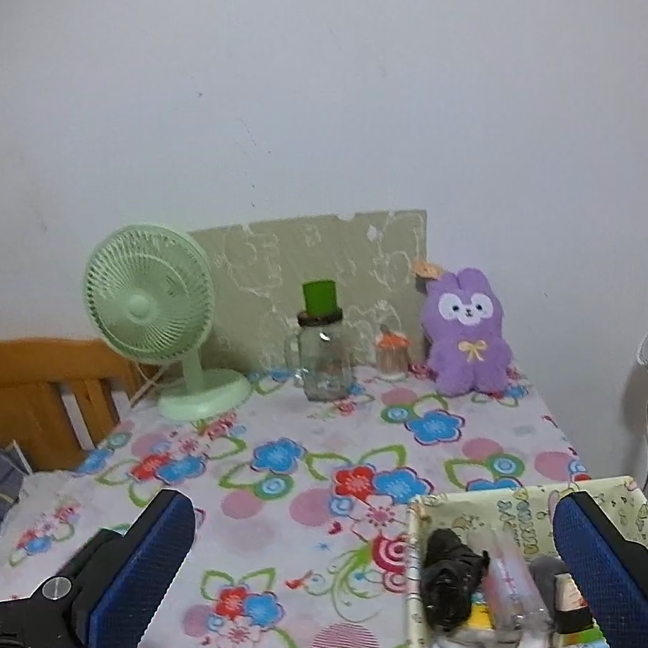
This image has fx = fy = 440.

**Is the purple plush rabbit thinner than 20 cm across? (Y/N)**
Y.

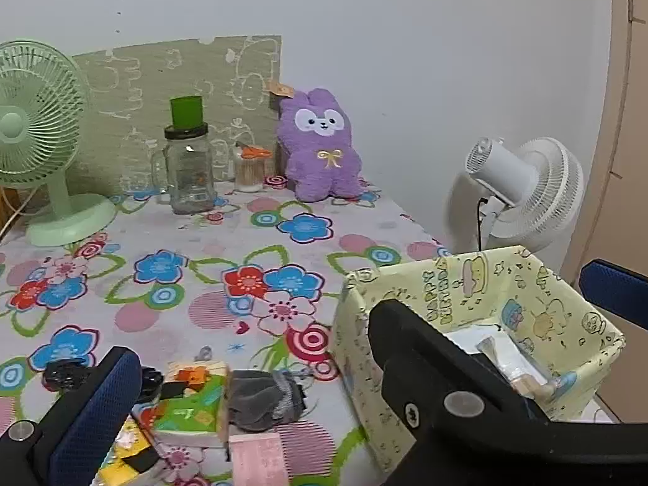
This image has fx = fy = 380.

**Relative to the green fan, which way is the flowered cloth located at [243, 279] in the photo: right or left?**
Right.

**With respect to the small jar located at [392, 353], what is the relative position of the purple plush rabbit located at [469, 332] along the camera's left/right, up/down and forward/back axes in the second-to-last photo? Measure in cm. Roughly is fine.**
12 cm to the right, 3 cm up, 5 cm back.

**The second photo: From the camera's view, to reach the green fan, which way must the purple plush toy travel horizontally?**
Left.

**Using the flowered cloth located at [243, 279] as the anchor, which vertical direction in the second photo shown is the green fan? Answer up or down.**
Up.

